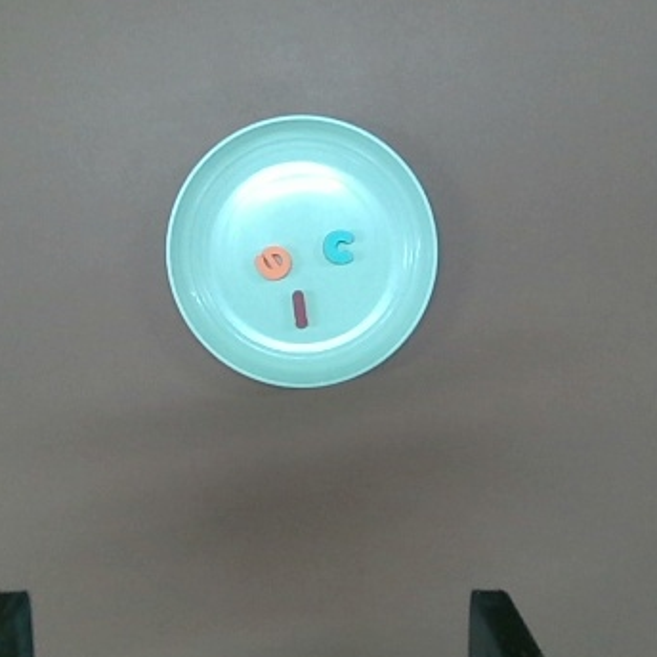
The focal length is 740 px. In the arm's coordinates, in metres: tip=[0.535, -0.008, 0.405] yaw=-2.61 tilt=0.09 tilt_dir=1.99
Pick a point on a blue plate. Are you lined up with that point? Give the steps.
Blue plate: pixel (304, 193)
Going straight down, the gripper lands at: (291, 316)
Error right in the picture: about 0.012 m
Error up in the picture: about 0.091 m
Picture right, in the arm's axes = (cos(yaw), sin(yaw)) = (cos(-2.61), sin(-2.61)) = (-0.862, -0.507)
Picture up, in the arm's axes = (-sin(yaw), cos(yaw)) = (0.507, -0.862)
Move = error right * picture right + error up * picture up = 0.012 * (-0.862, -0.507) + 0.091 * (0.507, -0.862) = (0.036, -0.085) m
New position = tip + move = (0.535, -0.008) + (0.036, -0.085) = (0.571, -0.093) m
Distance to move = sqrt(0.036^2 + (-0.085)^2) = 0.092 m
Lined up (within 0.02 m)? 0.092 >= 0.02, so no
